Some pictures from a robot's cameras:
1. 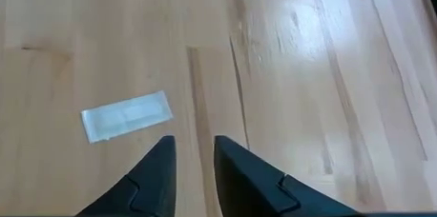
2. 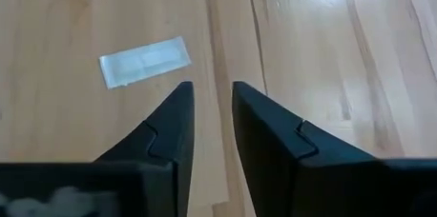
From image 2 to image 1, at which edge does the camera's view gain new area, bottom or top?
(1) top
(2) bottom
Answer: 1
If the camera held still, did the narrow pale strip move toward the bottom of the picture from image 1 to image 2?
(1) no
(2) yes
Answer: 1
